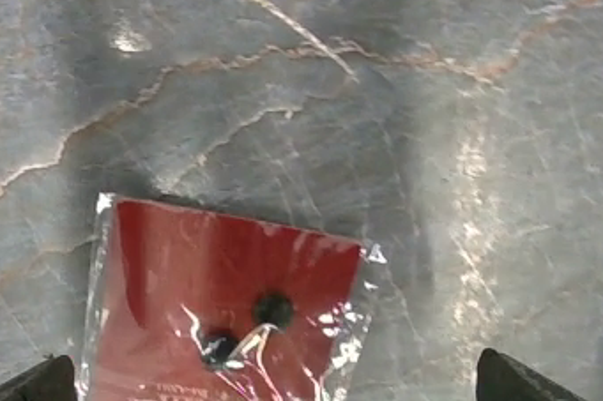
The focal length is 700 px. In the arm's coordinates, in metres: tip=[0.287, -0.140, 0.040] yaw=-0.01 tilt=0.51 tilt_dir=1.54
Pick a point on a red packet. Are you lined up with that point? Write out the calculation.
Red packet: pixel (225, 338)
Spot straight below the gripper: (272, 325)
Offset right in the picture ≈ -0.012 m
Offset up in the picture ≈ -0.004 m
Picture right, in the arm's axes = (cos(yaw), sin(yaw)) = (cos(-0.01), sin(-0.01)) = (1.000, -0.010)
Picture up, in the arm's axes = (-sin(yaw), cos(yaw)) = (0.010, 1.000)
Move = offset right * picture right + offset up * picture up = -0.012 * (1.000, -0.010) + (-0.004) * (0.010, 1.000) = (-0.012, -0.004) m
Goal = tip + move = (0.287, -0.140) + (-0.012, -0.004) = (0.275, -0.144) m
Length of the move = sqrt((-0.012)^2 + (-0.004)^2) = 0.013 m
Lined up (within 0.02 m)? 0.013 < 0.02, so yes
